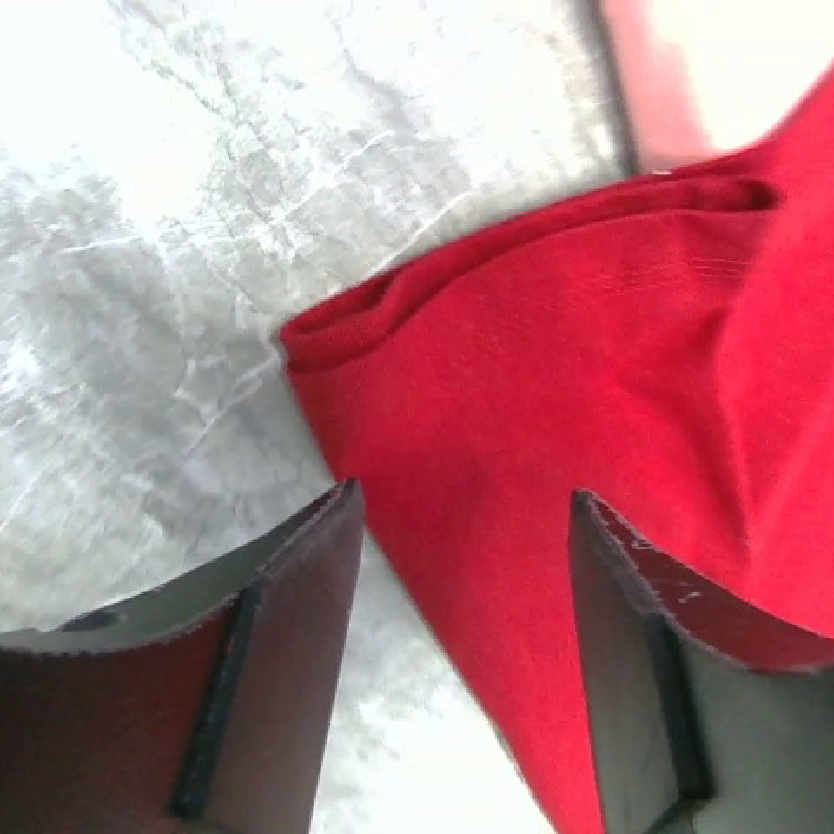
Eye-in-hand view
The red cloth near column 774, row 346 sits 146 mm from the gripper's fingertips.
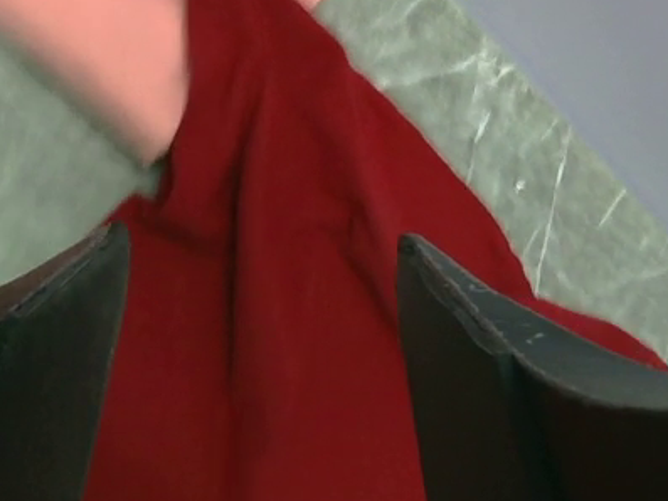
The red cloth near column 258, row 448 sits 268 mm from the gripper's fingertips.
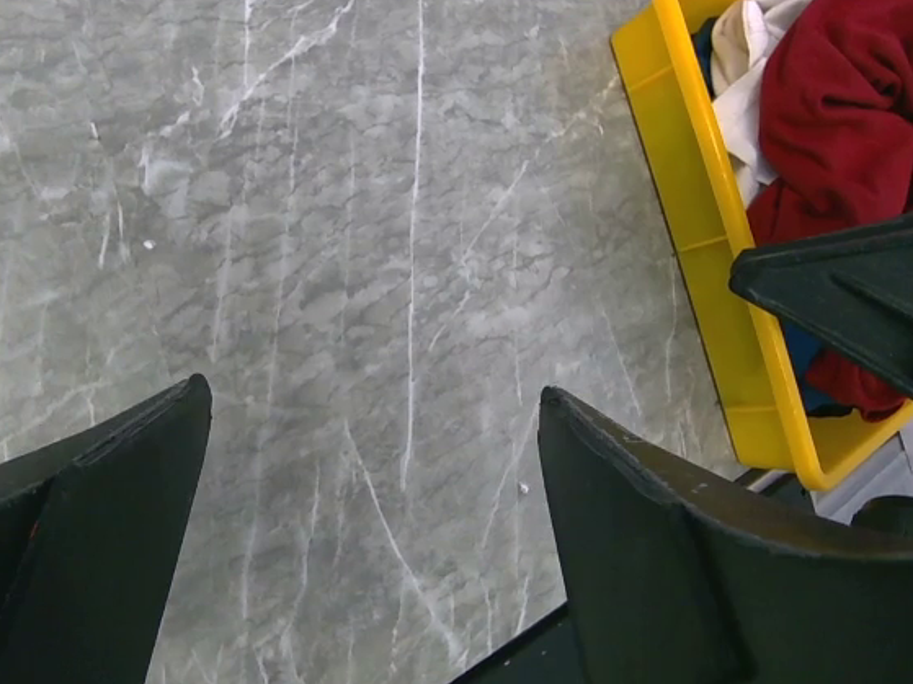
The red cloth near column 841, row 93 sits 406 mm from the gripper's fingertips.
